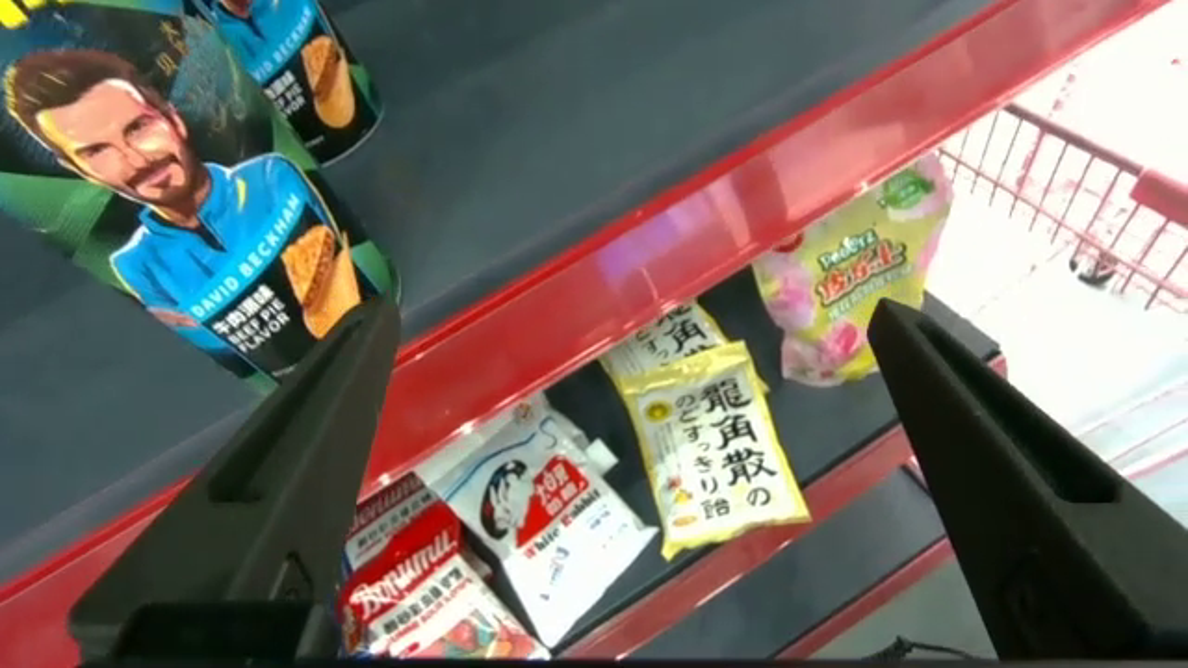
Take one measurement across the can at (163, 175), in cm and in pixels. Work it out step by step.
True size ≈ 6.1 cm
Edge pixels: (65, 251), (264, 99)
Size in the image = sqrt((264 - 65)^2 + (251 - 99)^2) = 250 px
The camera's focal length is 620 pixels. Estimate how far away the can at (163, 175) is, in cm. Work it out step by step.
Depth = focal length * true size / size in the image = 620 * 6.1 / 250 = 15.1 cm
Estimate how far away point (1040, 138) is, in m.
0.478
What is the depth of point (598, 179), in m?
0.221
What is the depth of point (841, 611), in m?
0.855
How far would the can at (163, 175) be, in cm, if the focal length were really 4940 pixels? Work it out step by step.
Depth = focal length * true size / size in the image = 4940 * 6.1 / 250 = 120.5 cm
